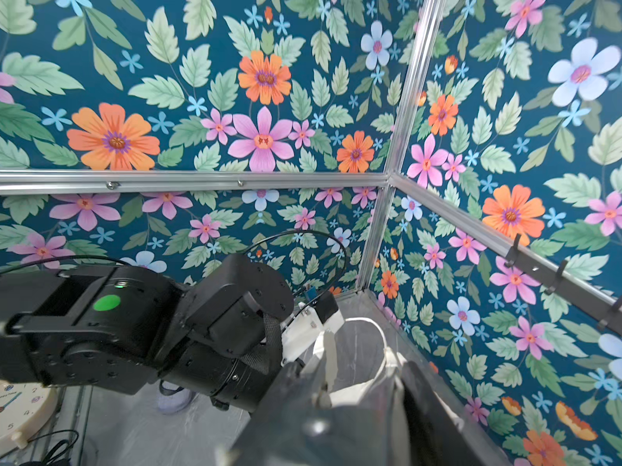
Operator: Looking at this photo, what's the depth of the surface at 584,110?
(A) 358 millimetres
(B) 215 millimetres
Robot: (A) 358 millimetres
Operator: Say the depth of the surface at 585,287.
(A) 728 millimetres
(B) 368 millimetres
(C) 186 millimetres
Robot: (B) 368 millimetres
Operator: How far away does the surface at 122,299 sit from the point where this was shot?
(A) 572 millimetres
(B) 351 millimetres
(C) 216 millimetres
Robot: (C) 216 millimetres
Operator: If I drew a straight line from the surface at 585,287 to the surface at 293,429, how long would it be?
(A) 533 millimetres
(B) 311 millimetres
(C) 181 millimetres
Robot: (A) 533 millimetres
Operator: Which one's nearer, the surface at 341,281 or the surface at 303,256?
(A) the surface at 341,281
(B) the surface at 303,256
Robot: (B) the surface at 303,256
